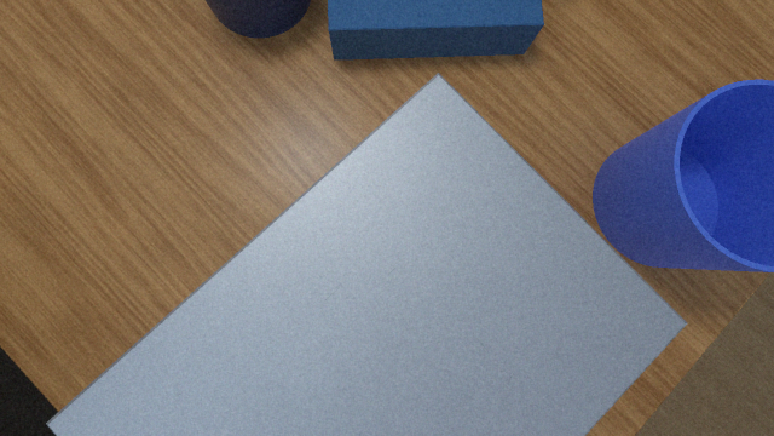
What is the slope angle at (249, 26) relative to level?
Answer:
88 deg
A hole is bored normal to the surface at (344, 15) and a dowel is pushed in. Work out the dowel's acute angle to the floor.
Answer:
90 deg
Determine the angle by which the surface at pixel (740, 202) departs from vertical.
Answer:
3 deg
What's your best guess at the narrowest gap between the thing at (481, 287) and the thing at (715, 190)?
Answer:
102 mm
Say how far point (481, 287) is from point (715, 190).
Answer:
323 mm
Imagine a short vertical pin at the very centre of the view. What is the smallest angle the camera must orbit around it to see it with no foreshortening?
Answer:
82 deg
